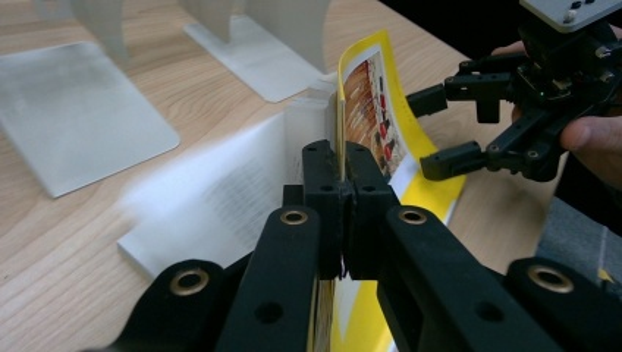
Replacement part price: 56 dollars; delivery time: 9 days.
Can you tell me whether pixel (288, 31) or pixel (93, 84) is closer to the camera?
Pixel (93, 84) is nearer the lens.
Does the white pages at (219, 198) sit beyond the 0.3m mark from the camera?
No
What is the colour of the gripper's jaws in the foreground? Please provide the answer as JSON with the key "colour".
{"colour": "black"}
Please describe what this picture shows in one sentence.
A black gripper grasps an open book or magazine with a yellow-edged cover above a wooden table, while a hand holds another black gripper nearby and pale metal bookends stand in the background.
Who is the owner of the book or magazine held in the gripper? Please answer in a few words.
The photo cannot tell.
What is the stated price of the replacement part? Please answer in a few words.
56 dollars.
